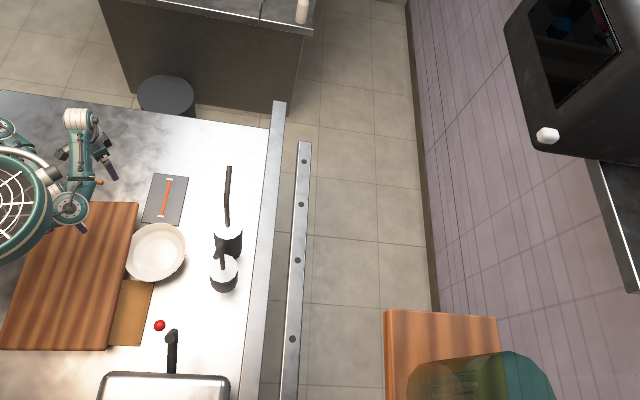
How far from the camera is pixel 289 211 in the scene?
2.607m

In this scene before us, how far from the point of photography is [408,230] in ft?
8.934

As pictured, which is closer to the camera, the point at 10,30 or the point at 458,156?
the point at 458,156

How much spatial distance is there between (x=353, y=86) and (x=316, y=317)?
1.903 meters

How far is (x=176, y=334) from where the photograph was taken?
1.060 metres

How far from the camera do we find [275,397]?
210.9 centimetres

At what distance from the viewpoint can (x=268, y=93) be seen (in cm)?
264.8

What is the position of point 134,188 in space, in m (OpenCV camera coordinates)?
(-0.737, -0.046, 1.530)

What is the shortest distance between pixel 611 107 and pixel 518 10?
439 mm

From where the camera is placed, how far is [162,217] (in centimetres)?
147.8

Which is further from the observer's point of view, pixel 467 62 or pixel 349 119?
pixel 349 119

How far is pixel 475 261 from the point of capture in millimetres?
2115

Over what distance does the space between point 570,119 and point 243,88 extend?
2.141 m

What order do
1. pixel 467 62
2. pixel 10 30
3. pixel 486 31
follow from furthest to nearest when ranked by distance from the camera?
pixel 10 30
pixel 467 62
pixel 486 31

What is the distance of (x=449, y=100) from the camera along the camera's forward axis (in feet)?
8.703

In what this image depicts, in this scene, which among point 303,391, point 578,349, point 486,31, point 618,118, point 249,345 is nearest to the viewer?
point 618,118

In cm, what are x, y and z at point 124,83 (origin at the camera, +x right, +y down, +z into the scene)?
(-141.8, -84.5, 279.2)

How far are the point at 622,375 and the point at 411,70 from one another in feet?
9.059

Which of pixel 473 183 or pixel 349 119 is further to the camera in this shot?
pixel 349 119

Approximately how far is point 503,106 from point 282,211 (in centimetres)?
146.2

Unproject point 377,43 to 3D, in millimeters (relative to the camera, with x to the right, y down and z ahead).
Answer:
(523, -1424, 3501)

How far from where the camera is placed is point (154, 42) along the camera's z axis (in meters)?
2.290

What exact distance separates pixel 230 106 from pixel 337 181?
94.6 cm
